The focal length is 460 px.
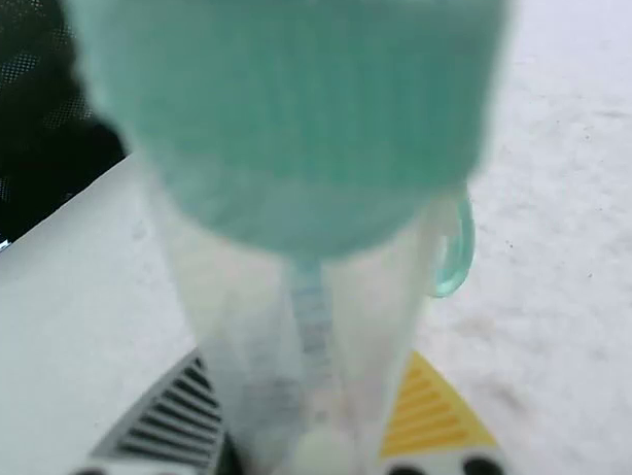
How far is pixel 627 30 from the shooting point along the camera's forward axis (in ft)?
1.05

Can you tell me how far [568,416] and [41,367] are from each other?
30.5cm

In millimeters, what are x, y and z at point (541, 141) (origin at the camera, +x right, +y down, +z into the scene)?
(137, -58, 282)

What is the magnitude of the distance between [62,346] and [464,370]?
0.26 meters

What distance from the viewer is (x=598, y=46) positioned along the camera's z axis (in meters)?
0.32

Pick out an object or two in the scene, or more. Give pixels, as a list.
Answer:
- pouch (283,298)

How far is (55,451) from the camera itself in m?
0.26

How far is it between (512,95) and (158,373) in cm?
28.9

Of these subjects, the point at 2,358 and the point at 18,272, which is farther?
the point at 18,272

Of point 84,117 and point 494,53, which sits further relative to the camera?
point 84,117

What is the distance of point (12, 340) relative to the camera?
332mm

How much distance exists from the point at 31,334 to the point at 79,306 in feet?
0.13

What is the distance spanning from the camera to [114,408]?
0.27m

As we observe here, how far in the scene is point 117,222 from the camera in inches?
15.01

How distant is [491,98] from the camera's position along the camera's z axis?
321mm

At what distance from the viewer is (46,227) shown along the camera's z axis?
1.350 feet

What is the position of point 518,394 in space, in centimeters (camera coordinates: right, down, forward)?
(8.5, 6.6, 19.7)

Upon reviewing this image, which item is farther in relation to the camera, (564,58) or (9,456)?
(564,58)
